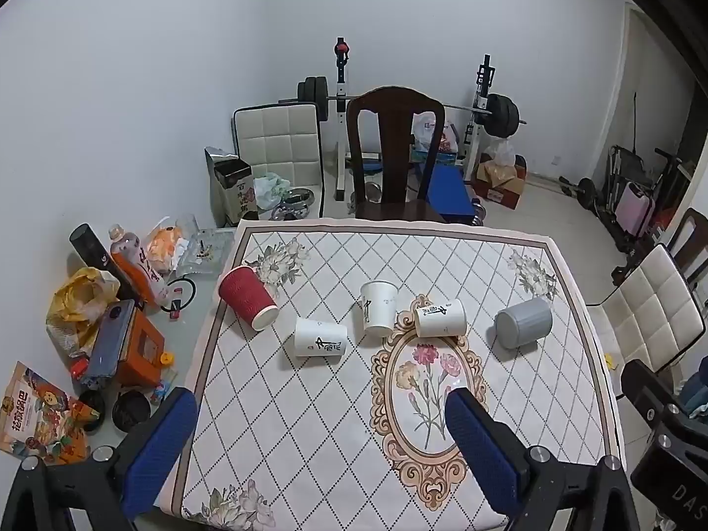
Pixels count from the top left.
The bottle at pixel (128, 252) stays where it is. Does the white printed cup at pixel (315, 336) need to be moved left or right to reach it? left
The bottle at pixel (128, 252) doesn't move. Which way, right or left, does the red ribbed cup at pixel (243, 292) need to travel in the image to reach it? left
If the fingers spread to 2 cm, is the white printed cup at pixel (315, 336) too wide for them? yes
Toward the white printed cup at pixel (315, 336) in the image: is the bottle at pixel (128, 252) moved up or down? down
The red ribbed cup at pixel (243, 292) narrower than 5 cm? no
